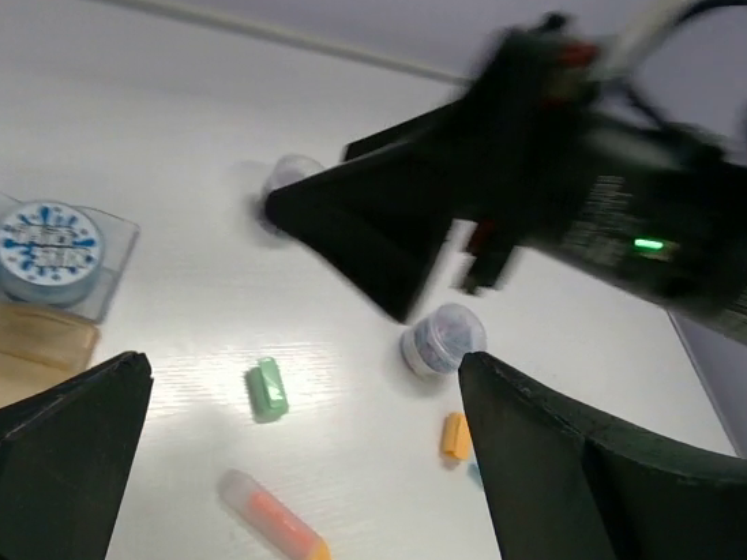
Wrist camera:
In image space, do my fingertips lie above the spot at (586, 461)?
yes
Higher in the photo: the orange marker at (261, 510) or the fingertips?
the fingertips
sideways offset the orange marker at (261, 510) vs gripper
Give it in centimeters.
3.8 cm to the left
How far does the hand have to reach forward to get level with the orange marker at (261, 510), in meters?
~0.041 m
